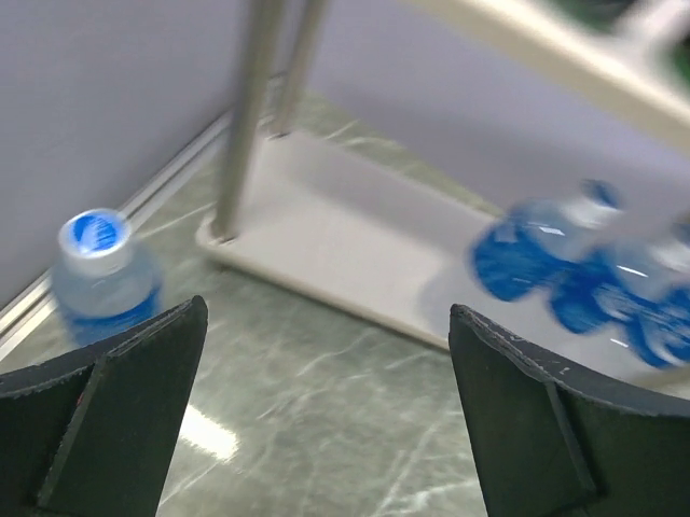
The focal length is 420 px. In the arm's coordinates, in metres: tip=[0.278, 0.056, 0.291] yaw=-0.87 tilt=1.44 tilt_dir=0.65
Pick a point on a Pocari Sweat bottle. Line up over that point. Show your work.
Pocari Sweat bottle: at (542, 237)
Where the gripper would land: (223, 433)
Gap right in the picture ≈ 0.179 m
Gap up in the picture ≈ 0.112 m
Picture right, in the arm's axes = (cos(yaw), sin(yaw)) = (cos(-0.87), sin(-0.87)) = (0.645, -0.764)
Picture up, in the arm's axes = (-sin(yaw), cos(yaw)) = (0.764, 0.645)
Move = gap right × picture right + gap up × picture up = 0.179 × (0.645, -0.764) + 0.112 × (0.764, 0.645) = (0.201, -0.065) m
Goal = tip + move = (0.278, 0.056) + (0.201, -0.065) = (0.479, -0.009) m
Length of the move = √(0.201² + (-0.065)²) = 0.211 m
Already lined up (within 0.02 m)? 0.211 ≥ 0.02, so no
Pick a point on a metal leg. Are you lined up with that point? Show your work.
Metal leg: at (260, 53)
Where the gripper would land: (223, 433)
Gap right in the picture ≈ -0.038 m (measured parallel to the ground, though from here the point appears right of the landing spot)
Gap up in the picture ≈ 0.161 m
Picture right, in the arm's axes = (cos(yaw), sin(yaw)) = (cos(-0.87), sin(-0.87)) = (0.645, -0.764)
Picture up, in the arm's axes = (-sin(yaw), cos(yaw)) = (0.764, 0.645)
Move = gap right × picture right + gap up × picture up = -0.038 × (0.645, -0.764) + 0.161 × (0.764, 0.645) = (0.098, 0.133) m
Goal = tip + move = (0.278, 0.056) + (0.098, 0.133) = (0.376, 0.189) m
Length of the move = √(0.098² + 0.133²) = 0.165 m
Lined up (within 0.02 m)? 0.165 ≥ 0.02, so no
